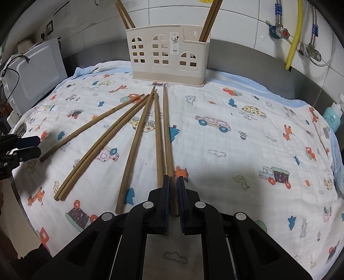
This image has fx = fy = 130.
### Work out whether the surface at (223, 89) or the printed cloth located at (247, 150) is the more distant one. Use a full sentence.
As for the surface at (223, 89) and the printed cloth located at (247, 150), the farther away is the surface at (223, 89).

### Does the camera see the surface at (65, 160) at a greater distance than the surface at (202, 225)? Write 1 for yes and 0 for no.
1

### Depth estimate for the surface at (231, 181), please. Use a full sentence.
Seen from the camera, the surface at (231, 181) lies at a depth of 13 cm.

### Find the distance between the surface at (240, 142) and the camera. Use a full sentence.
Seen from the camera, the surface at (240, 142) lies at a depth of 17 cm.

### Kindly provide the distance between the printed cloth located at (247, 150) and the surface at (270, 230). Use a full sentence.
A straight line from the printed cloth located at (247, 150) to the surface at (270, 230) would be 11 cm long.

